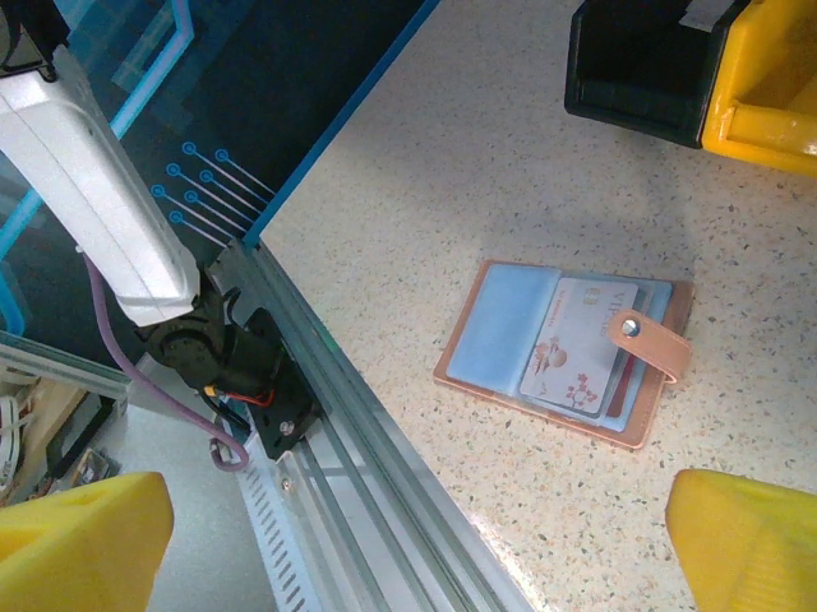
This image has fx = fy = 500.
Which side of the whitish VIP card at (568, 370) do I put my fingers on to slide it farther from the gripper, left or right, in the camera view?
left
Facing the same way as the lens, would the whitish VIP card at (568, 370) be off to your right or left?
right
